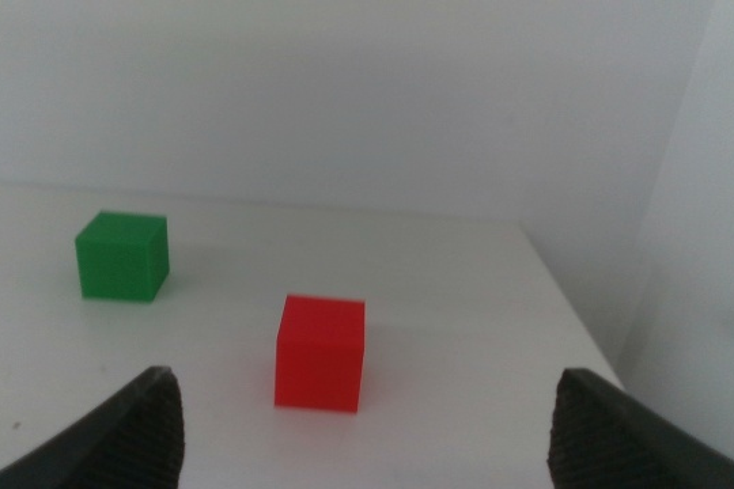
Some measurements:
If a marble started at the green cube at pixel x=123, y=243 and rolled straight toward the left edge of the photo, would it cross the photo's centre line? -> no
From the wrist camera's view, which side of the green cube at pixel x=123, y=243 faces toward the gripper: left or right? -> right
